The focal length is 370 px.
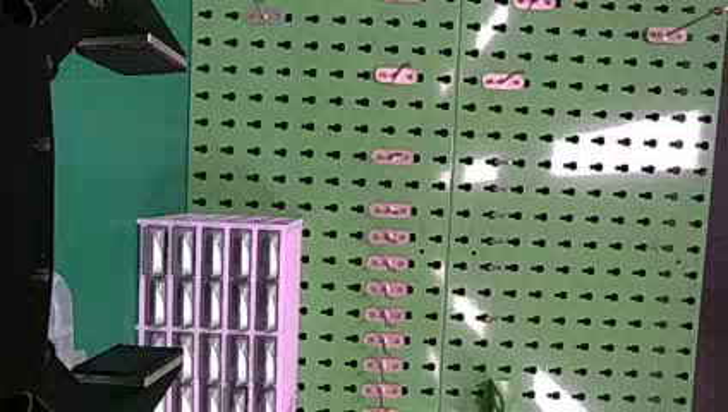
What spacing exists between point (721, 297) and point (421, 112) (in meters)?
0.75

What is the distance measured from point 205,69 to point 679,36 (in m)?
0.89

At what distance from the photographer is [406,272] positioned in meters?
0.71

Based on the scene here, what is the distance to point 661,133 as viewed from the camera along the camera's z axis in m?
0.70

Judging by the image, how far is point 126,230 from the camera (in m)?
0.52

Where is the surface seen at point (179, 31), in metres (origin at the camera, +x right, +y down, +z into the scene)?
(-0.320, -0.308, 0.639)

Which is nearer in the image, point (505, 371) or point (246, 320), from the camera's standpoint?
point (246, 320)

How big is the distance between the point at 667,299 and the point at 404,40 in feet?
2.36

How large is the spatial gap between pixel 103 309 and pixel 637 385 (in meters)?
0.94

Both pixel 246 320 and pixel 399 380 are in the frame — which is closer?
pixel 246 320

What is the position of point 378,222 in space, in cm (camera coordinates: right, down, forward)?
(2.9, 2.6, 70.2)

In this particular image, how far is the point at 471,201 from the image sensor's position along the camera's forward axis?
2.301 feet

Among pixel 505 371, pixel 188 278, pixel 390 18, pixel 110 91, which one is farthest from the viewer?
pixel 505 371

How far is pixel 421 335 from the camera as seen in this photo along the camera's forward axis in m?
0.71

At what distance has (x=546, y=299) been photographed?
0.71 m

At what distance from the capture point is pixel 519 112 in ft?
2.35

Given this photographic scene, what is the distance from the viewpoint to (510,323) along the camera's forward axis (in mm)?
712

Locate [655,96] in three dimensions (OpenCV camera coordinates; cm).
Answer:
(55.0, -21.0, 69.1)

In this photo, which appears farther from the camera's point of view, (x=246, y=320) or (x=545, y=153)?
(x=545, y=153)

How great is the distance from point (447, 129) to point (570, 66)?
261mm

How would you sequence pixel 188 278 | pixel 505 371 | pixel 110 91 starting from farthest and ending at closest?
pixel 505 371
pixel 188 278
pixel 110 91

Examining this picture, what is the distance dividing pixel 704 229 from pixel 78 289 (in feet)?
3.40

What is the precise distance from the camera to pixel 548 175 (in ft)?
2.29
